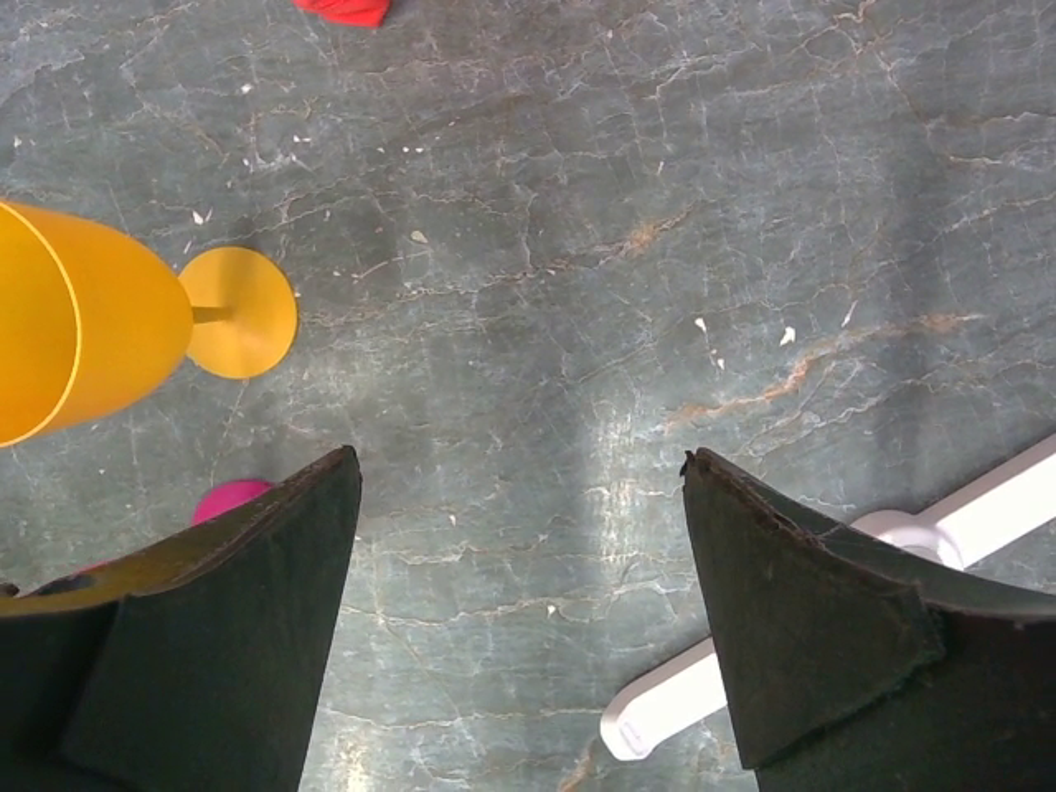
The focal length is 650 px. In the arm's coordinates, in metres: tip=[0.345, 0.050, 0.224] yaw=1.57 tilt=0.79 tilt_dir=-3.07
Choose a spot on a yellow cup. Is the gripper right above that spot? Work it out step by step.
Yellow cup: at (96, 317)
Spot straight below the gripper: (549, 388)
Offset right in the picture ≈ -0.142 m
Offset up in the picture ≈ 0.037 m
Picture right, in the arm's axes = (cos(yaw), sin(yaw)) = (cos(1.57), sin(1.57)) = (0.001, 1.000)
Picture up, in the arm's axes = (-sin(yaw), cos(yaw)) = (-1.000, 0.001)
Move = offset right * picture right + offset up * picture up = -0.142 * (0.001, 1.000) + 0.037 * (-1.000, 0.001) = (-0.037, -0.142) m
New position = tip + move = (0.345, 0.050) + (-0.037, -0.142) = (0.308, -0.092) m
Distance to move = sqrt((-0.037)^2 + (-0.142)^2) = 0.147 m
Lined up (within 0.02 m)? 0.147 >= 0.02, so no
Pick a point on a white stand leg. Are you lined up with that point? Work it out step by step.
White stand leg: at (1010, 502)
Spot straight below the gripper: (549, 388)
Offset right in the picture ≈ 0.242 m
Offset up in the picture ≈ -0.056 m
Picture right, in the arm's axes = (cos(yaw), sin(yaw)) = (cos(1.57), sin(1.57)) = (0.001, 1.000)
Picture up, in the arm's axes = (-sin(yaw), cos(yaw)) = (-1.000, 0.001)
Move = offset right * picture right + offset up * picture up = 0.242 * (0.001, 1.000) + (-0.056) * (-1.000, 0.001) = (0.056, 0.242) m
New position = tip + move = (0.345, 0.050) + (0.056, 0.242) = (0.401, 0.292) m
Distance to move = sqrt(0.056^2 + 0.242^2) = 0.248 m
Lined up (within 0.02 m)? 0.248 >= 0.02, so no
